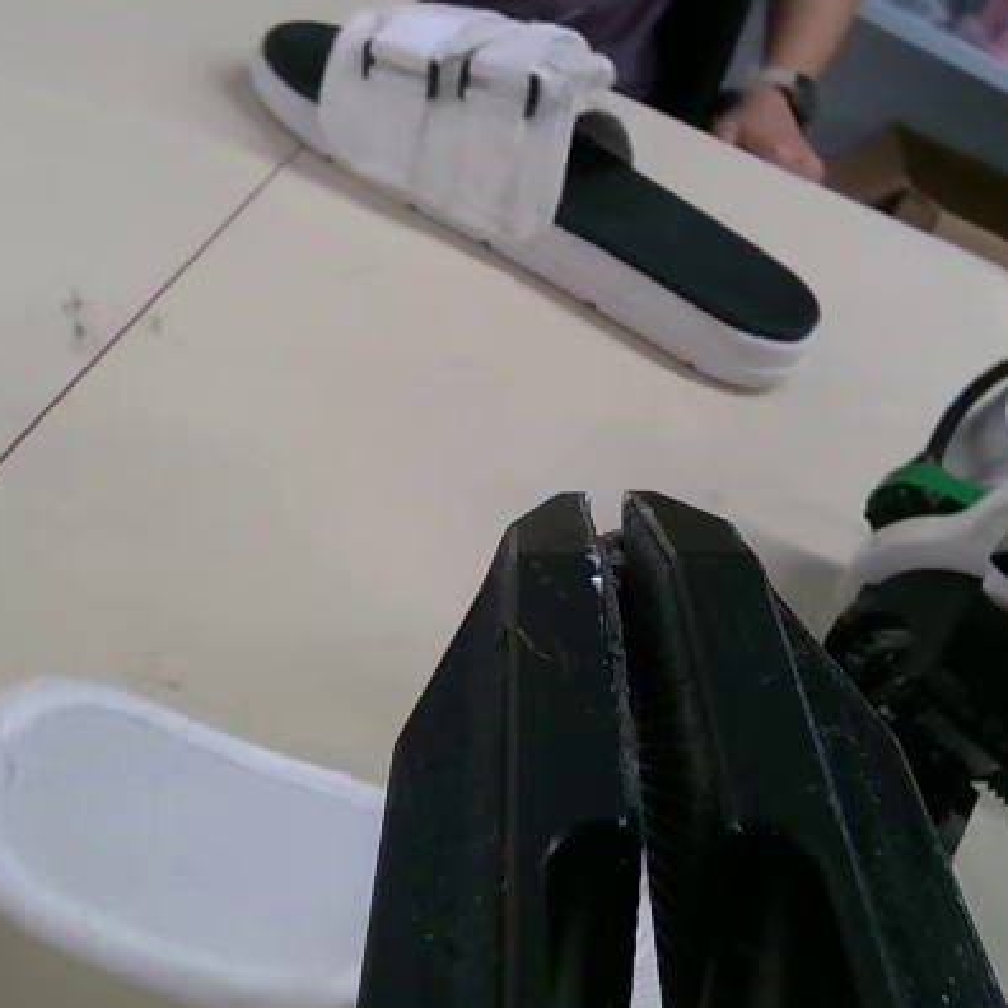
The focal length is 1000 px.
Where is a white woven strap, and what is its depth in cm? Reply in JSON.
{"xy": [449, 103], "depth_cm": 37.8}
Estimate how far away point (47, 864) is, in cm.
14.1
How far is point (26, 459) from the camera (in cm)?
25.0
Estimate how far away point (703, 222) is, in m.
0.437
